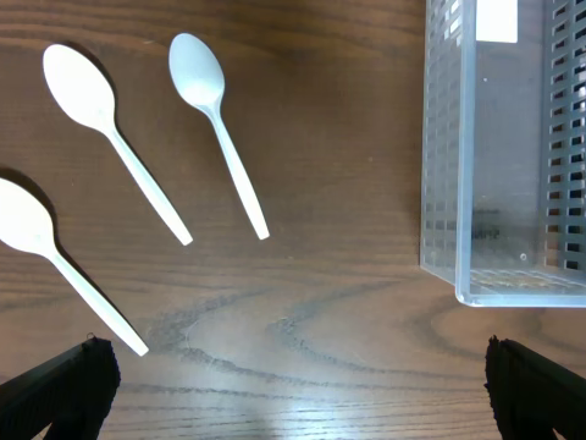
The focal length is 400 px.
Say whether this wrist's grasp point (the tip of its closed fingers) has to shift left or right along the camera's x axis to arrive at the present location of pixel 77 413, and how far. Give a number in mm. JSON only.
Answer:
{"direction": "left", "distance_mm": 45}

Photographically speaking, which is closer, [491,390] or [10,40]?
[491,390]

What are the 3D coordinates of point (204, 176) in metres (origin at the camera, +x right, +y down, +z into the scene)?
(-0.067, -0.033, 0.304)

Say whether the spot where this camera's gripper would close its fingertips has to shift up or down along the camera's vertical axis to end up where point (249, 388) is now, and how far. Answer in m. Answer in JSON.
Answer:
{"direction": "down", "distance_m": 0.097}

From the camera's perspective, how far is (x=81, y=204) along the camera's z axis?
295mm

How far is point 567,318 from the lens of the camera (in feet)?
1.090

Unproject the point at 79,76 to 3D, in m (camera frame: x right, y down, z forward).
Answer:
(-0.153, -0.103, 0.286)

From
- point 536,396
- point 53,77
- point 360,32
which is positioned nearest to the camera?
point 536,396

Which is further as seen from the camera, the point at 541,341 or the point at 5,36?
the point at 541,341

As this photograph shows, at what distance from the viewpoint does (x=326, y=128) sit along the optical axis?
1.025 feet

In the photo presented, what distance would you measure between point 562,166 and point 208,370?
318 mm

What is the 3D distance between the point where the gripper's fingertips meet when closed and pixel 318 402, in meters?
0.245

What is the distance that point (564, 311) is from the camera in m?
0.332

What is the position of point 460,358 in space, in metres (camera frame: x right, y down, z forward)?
(0.138, 0.114, 0.323)

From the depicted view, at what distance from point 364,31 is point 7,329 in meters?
0.354

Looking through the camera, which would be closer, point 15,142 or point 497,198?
point 15,142

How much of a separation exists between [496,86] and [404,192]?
11.8 cm

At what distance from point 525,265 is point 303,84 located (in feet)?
0.771

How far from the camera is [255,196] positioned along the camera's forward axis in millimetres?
307

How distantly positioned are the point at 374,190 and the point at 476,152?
0.092 m

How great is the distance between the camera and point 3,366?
291mm

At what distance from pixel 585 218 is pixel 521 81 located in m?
0.124

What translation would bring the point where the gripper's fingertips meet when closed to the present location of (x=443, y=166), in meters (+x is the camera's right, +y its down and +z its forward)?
(0.103, -0.070, 0.173)

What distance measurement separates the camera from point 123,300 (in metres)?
0.299

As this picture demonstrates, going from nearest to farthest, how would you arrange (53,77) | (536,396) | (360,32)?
(536,396) < (53,77) < (360,32)

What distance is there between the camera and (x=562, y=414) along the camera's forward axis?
0.225 ft

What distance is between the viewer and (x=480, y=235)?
1.061 feet
